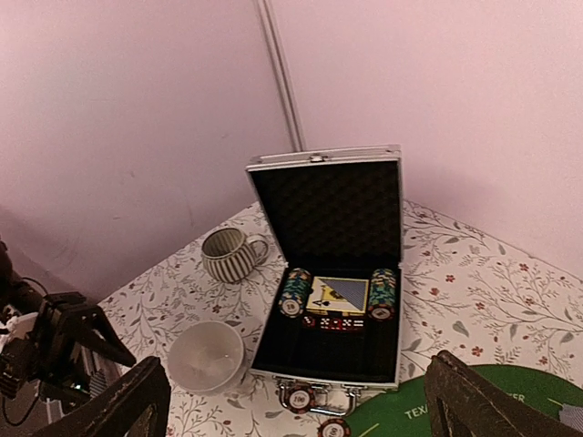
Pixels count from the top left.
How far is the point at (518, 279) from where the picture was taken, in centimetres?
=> 42.3 centimetres
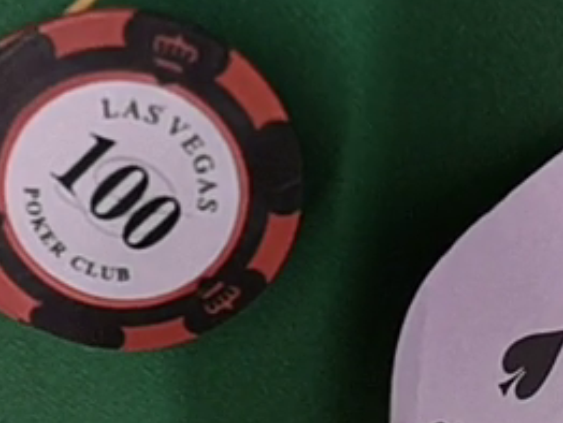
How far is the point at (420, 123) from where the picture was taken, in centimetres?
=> 10.2 centimetres
